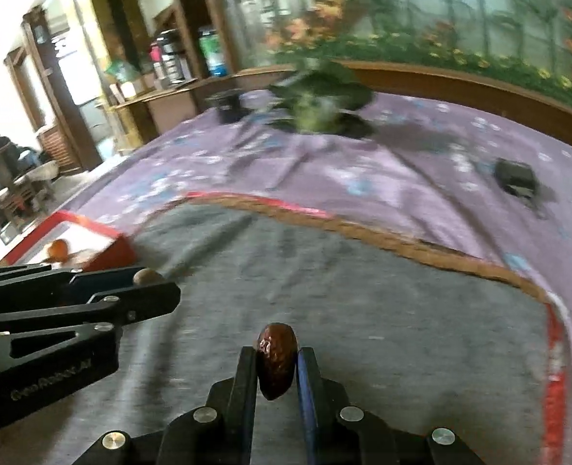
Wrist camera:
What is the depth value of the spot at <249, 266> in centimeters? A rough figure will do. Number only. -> 23
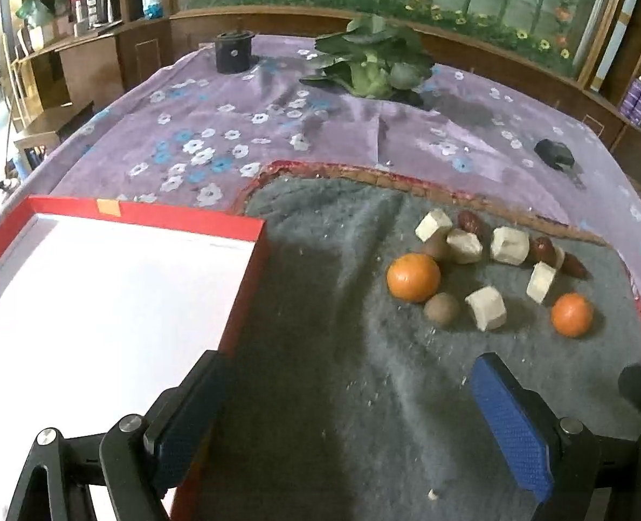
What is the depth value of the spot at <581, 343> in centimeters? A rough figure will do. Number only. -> 19
